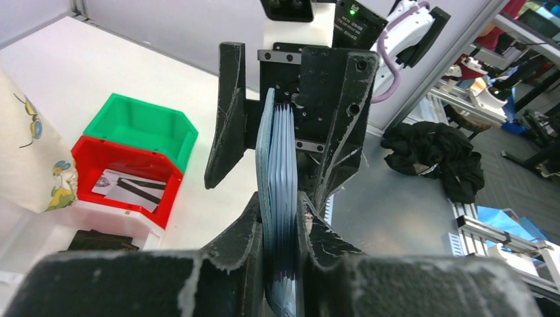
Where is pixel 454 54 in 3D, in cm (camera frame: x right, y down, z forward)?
(43.9, -27.0, 72.9)

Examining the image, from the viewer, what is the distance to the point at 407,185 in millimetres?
814

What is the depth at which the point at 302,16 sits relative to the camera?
0.226 meters

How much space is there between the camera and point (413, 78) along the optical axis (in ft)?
2.657

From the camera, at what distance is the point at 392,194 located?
2.533 feet

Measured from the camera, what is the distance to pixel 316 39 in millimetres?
232

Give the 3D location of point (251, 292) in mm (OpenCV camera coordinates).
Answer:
(-8, 32, 68)

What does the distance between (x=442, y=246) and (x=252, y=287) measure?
2.583ft

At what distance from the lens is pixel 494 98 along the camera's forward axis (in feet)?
4.105

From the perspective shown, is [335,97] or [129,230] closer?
[335,97]

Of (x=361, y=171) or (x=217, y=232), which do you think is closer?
(x=217, y=232)

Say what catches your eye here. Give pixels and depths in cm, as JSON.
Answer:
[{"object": "red bin", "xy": [125, 175], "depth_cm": 54.6}, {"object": "green bin", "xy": [142, 125], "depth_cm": 61.6}]

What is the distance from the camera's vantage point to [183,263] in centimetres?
3.5

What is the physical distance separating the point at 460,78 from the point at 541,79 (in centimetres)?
319.9

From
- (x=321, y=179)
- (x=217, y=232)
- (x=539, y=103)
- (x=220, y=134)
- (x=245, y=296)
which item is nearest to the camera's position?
(x=245, y=296)

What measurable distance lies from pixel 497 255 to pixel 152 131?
909mm

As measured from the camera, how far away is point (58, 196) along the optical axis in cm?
33.0

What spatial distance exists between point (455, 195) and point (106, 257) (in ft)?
3.141
